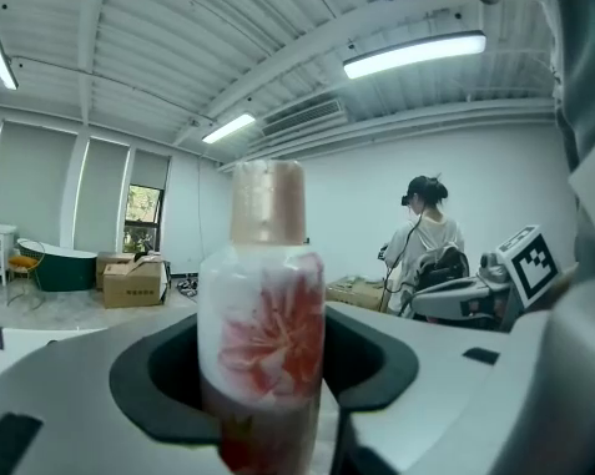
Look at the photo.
Input: Give the depth of the surface at (142, 284) relative to the camera. Report lengths in m. Roughly is fine.
Output: 1.9 m
Input: How far into the scene is the surface at (146, 187), counting from the camera in m? Roughly is fine.
Output: 2.8 m
Input: If I'm looking through this camera, how far away is the surface at (160, 74) in m? Roughly is fine.
Output: 1.3 m
Input: What distance separates the surface at (319, 85) from the camera in m? Roughly is fine.
Output: 1.8 m
Input: From the camera, how far is the surface at (174, 261) in m? Roughly is fine.
Output: 3.3 m
Input: Given 10 m, is the surface at (221, 230) nearer the camera than that?
Output: Yes
